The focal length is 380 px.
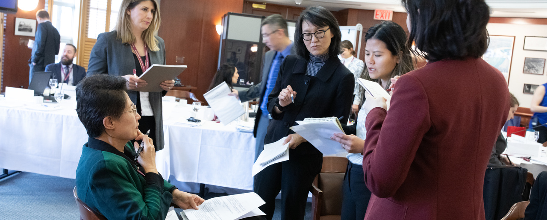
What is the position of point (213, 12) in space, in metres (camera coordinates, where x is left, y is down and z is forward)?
(1.39, -2.27, 8.71)

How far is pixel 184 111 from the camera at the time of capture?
13.0ft

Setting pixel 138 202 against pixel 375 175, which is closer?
pixel 375 175

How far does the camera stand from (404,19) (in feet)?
31.7

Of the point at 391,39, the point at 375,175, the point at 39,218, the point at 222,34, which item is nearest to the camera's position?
the point at 375,175

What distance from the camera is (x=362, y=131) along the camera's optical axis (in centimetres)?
176

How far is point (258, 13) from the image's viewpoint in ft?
33.0

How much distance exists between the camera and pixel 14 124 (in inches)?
124

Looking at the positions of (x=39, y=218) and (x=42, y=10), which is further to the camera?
(x=42, y=10)

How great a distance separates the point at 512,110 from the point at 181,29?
6903 millimetres

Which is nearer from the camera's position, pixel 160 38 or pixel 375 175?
pixel 375 175

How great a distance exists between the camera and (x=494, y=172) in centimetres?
236

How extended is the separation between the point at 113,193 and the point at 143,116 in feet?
3.83

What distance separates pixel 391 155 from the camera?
2.87ft

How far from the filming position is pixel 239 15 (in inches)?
312

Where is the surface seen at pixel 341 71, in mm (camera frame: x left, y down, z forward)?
(-348, -194, 1913)

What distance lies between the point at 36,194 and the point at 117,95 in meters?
2.58

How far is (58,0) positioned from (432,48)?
9175 millimetres

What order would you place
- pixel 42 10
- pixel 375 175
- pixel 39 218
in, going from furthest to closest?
pixel 42 10
pixel 39 218
pixel 375 175

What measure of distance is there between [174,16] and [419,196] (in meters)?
8.29

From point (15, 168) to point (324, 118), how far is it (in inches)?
115

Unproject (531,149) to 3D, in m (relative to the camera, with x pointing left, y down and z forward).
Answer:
(-2.29, 0.35, 3.33)

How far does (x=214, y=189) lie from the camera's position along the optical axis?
368cm
